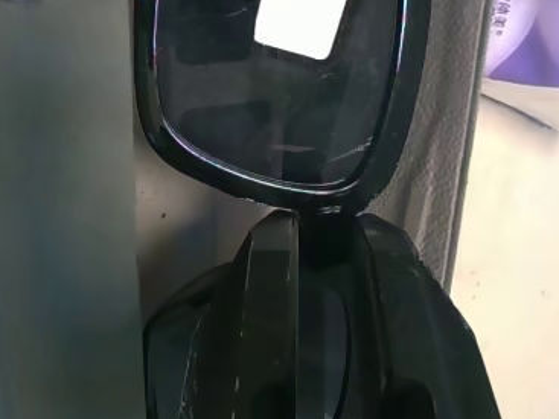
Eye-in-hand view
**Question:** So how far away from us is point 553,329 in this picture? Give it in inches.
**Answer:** 14.9 inches

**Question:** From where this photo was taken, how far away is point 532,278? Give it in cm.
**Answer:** 32.6 centimetres

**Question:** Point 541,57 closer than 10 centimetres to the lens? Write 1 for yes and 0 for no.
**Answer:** 0

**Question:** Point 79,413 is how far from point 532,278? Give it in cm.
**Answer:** 27.6 centimetres

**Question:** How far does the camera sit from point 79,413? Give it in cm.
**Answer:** 11.1 centimetres

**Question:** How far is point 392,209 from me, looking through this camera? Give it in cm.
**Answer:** 13.4 centimetres

